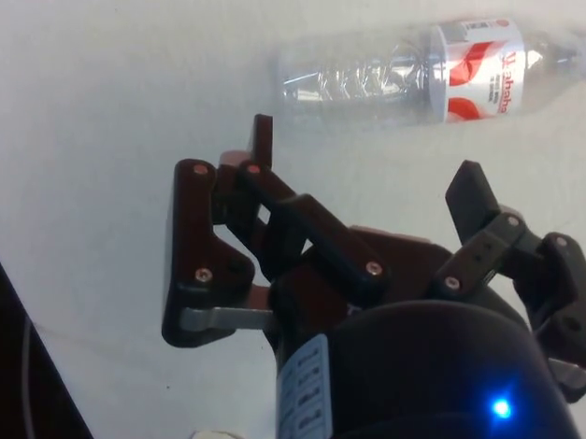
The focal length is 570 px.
1. Tell me if the point at (119,387) is farther away than the bottle at pixel (416,65). Return a boolean.
True
2. Find the depth of the point at (177,385).
Approximately 653 mm
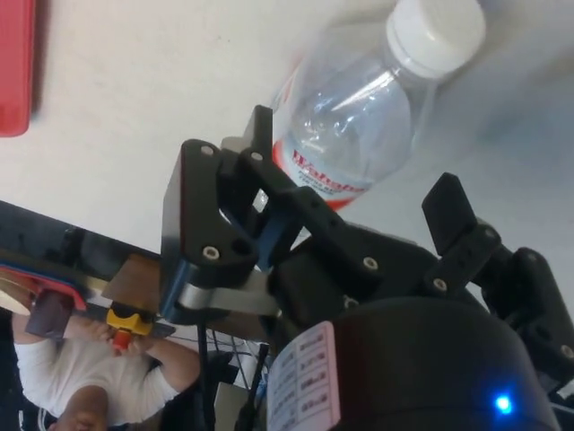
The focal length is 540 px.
3. Tell me if the point at (370,166) is farther away than the point at (19,147). Return a boolean.
False
4. Find the depth of the bottle at pixel (359,98).
Approximately 223 mm
